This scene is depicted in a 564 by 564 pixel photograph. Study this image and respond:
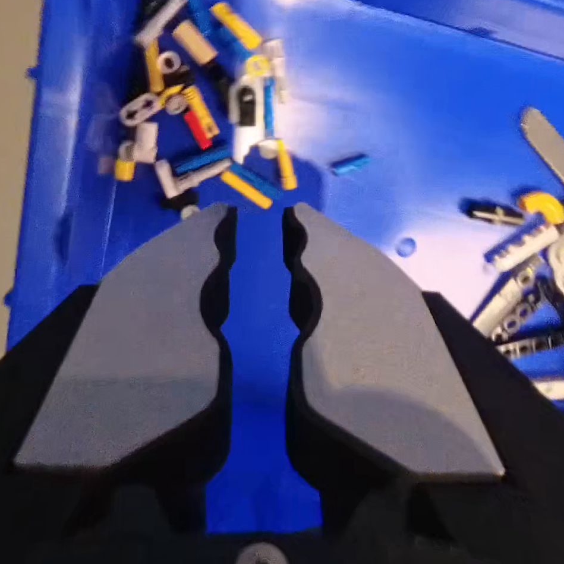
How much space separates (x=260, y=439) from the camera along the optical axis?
220 millimetres

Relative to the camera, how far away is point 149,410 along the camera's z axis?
72mm

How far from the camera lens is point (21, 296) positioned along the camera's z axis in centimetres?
15.6

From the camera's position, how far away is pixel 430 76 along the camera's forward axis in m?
0.194

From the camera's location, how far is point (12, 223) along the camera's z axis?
19.5 centimetres

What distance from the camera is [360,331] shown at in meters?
0.088

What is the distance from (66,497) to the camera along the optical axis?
0.201 ft

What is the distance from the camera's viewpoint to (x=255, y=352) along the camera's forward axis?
0.756ft
